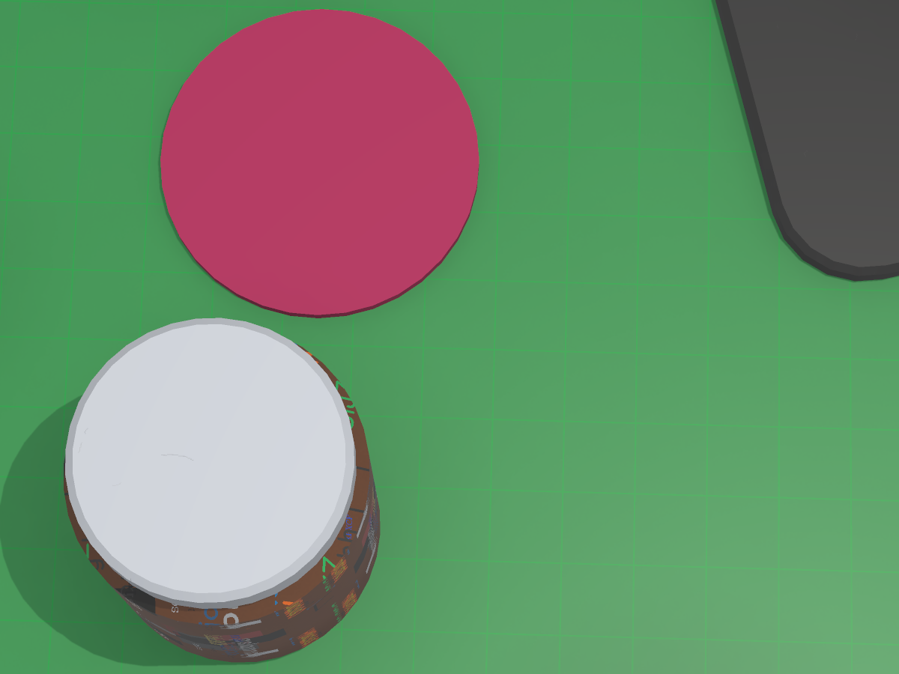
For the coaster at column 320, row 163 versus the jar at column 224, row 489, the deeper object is the coaster.
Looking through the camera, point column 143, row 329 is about 76.8cm away.
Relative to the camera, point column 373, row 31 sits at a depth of 78.3cm.
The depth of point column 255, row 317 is 76.9cm.
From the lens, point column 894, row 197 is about 76.5cm away.
